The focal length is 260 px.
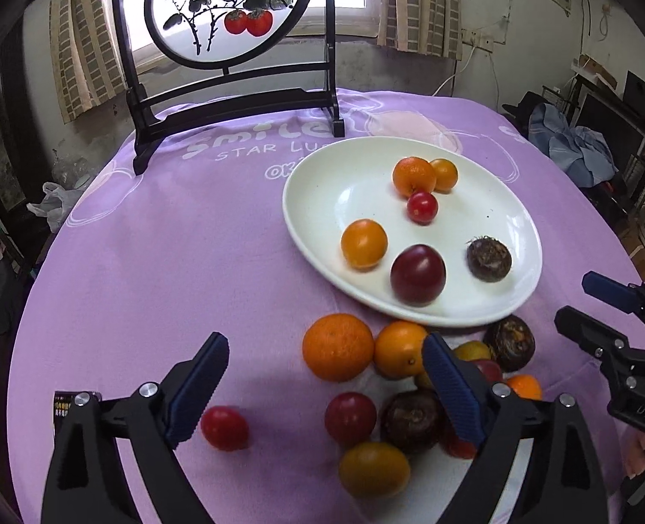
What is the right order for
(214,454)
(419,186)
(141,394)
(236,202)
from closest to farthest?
(141,394) < (214,454) < (419,186) < (236,202)

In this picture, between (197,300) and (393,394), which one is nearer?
(393,394)

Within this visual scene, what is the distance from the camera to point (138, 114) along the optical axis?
320 millimetres

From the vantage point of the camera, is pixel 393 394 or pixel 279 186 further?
pixel 279 186

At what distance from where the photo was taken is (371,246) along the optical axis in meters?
0.187

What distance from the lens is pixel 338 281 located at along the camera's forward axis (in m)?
0.164

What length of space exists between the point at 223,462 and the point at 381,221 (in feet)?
0.776

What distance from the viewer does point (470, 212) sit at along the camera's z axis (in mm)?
255

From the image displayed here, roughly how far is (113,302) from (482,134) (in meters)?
0.598

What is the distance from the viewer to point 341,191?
0.270 meters

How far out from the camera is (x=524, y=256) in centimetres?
19.9

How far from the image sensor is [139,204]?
277 millimetres

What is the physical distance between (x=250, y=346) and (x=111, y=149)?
1271 mm

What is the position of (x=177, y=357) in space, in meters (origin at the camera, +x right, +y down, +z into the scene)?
(-0.109, 0.071, 0.167)

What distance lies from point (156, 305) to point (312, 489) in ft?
0.613

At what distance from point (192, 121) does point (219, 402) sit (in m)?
0.439

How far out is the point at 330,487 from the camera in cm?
11.5

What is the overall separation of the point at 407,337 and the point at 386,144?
0.250 meters

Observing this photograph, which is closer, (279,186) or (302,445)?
(302,445)

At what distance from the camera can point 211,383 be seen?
89 millimetres

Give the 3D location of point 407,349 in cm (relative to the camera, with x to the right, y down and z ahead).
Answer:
(4.9, 5.0, 13.9)

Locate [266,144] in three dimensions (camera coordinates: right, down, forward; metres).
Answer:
(-0.080, -0.168, 0.342)

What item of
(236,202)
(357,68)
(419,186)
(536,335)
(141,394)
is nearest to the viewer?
(141,394)
